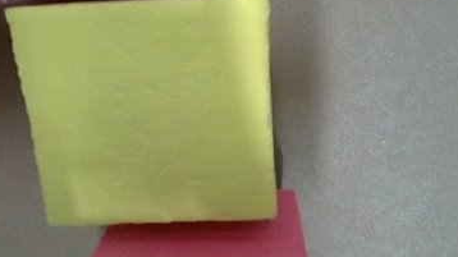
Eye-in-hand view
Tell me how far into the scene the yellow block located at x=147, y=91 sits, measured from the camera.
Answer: 12.2 cm.
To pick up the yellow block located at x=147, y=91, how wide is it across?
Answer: 6.1 cm.
